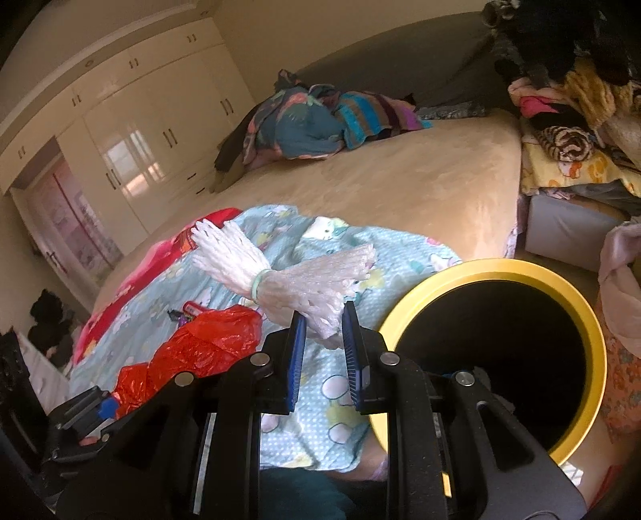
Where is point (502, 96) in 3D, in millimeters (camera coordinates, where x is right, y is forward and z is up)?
(938, 806, 817)

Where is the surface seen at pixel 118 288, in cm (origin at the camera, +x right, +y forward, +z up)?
(-88.7, 80.8, -14.9)

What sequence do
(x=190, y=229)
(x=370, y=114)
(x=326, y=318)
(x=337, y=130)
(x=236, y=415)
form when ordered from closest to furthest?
(x=236, y=415), (x=326, y=318), (x=190, y=229), (x=370, y=114), (x=337, y=130)

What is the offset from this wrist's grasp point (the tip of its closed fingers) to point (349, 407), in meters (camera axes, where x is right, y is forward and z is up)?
(0.032, 0.107, -0.134)

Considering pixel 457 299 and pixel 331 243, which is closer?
pixel 457 299

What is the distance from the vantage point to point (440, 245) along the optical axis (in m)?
0.378

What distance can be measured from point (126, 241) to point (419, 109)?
3010 millimetres

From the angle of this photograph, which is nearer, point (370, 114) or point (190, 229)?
point (190, 229)

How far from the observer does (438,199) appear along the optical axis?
46.5 cm

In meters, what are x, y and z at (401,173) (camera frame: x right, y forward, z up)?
(0.225, 0.639, 0.229)

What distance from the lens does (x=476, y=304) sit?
0.271 metres

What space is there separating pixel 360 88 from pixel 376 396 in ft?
6.045

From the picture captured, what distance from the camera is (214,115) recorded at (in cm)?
244.4

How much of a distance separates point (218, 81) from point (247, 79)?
0.383m

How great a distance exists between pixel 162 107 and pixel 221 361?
3.097 metres

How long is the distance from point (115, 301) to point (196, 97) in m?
2.655

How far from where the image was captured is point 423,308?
26.9 centimetres

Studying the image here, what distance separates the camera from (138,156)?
200.4cm

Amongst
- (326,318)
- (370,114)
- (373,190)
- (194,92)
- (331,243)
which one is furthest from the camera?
(194,92)

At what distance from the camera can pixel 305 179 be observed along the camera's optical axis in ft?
3.066

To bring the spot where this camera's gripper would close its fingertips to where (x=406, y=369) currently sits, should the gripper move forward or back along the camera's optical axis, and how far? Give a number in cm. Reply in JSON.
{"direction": "back", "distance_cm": 6.2}

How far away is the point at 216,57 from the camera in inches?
85.40

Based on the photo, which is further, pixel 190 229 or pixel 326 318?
pixel 190 229

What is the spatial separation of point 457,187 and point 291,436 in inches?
21.46

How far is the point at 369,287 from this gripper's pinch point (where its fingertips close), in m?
0.205

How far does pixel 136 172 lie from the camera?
6.711 ft

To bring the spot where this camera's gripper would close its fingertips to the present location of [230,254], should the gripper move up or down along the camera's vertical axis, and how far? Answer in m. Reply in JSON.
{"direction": "up", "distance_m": 0.037}
